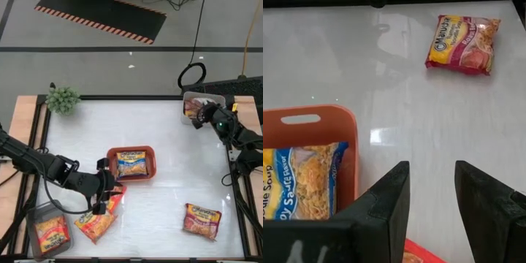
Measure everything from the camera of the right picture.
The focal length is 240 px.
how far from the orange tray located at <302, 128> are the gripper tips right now Approximately 23.7 cm.
